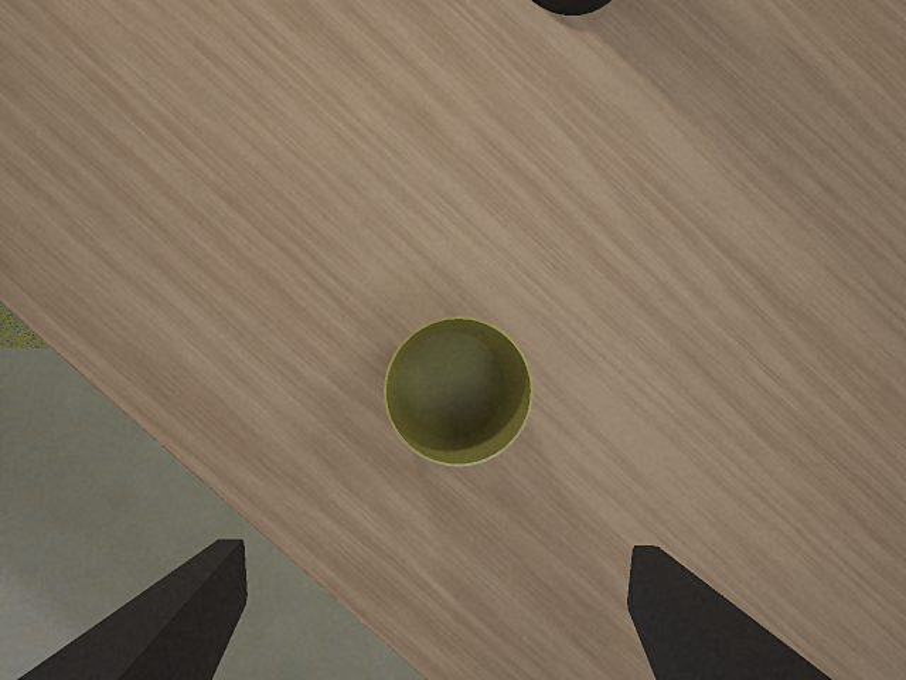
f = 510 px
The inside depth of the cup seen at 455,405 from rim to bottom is 7.8 centimetres.
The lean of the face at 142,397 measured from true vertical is 90°.
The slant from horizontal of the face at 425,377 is 0°.
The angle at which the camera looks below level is 86°.
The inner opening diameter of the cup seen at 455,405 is 8.0 centimetres.
